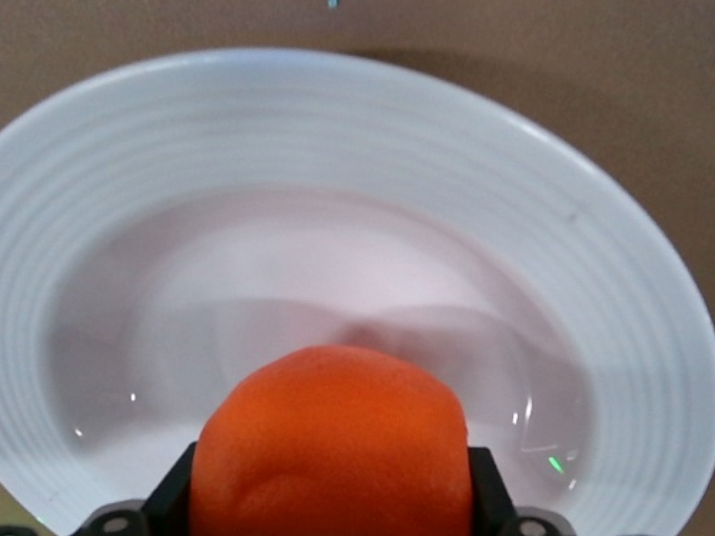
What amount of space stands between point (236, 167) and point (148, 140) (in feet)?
0.061

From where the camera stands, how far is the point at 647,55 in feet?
0.395

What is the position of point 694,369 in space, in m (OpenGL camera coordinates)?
(0.077, -0.023, -0.122)

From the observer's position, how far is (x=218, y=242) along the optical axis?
144mm

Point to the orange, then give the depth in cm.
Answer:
(331, 472), 11.4 cm

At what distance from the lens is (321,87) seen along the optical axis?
0.105 m

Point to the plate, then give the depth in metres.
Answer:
(42, 215), 0.130 metres

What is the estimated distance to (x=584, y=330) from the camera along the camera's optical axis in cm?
12.8

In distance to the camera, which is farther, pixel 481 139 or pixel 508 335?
pixel 508 335

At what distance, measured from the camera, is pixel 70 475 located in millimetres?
185

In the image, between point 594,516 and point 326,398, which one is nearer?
point 326,398

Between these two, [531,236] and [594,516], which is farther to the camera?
[594,516]

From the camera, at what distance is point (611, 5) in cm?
11.7

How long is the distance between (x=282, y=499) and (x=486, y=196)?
0.075 meters

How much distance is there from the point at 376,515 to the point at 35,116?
4.18 inches

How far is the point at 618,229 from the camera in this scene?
0.358 ft

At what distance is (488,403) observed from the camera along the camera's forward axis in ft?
0.547

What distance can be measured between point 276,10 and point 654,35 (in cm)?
8.4

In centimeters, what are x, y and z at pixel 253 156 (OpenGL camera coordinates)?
(-2.2, 2.3, -11.7)
